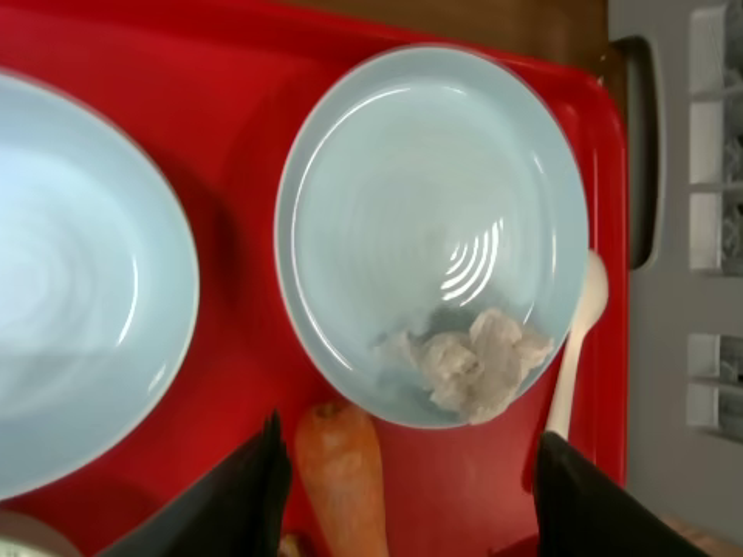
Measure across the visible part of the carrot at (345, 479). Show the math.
Real size ≈ 3.3 cm
Edges: (304, 483), (381, 477)
Apparent size = √((381 - 304)² + (483 - 477)²) = 77 px
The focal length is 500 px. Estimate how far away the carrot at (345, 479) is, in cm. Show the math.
Distance = focal length · real size / apparent size = 500 · 3.3 / 77 = 21.4 cm
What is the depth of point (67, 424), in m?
0.165
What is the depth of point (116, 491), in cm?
19.7
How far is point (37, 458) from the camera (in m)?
0.152
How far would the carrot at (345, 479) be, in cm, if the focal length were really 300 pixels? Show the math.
Distance = focal length · real size / apparent size = 300 · 3.3 / 77 = 12.9 cm
